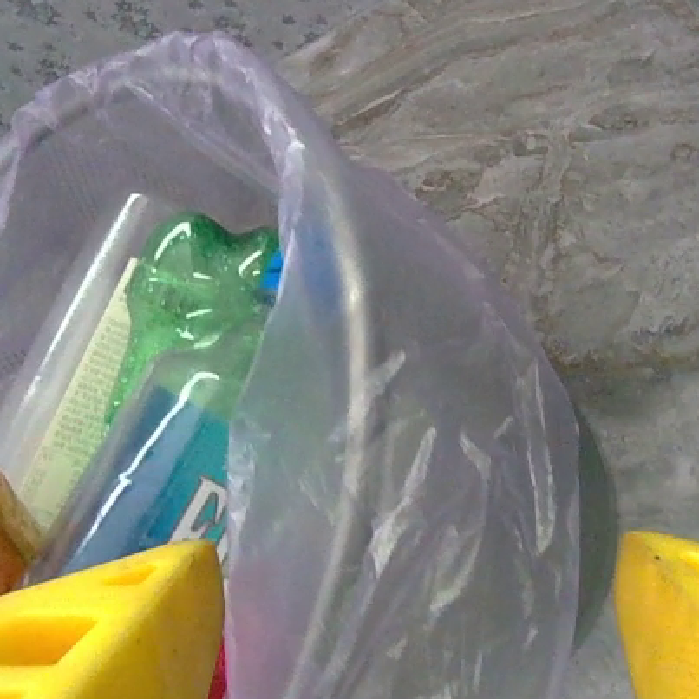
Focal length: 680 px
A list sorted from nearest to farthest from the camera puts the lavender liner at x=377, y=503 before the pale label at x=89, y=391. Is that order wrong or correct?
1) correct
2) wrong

1

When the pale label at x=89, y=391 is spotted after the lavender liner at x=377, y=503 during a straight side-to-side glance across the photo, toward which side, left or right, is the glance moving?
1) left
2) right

1

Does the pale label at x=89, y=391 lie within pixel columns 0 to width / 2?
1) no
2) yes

2

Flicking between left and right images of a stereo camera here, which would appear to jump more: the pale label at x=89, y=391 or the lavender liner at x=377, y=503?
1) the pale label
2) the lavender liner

2

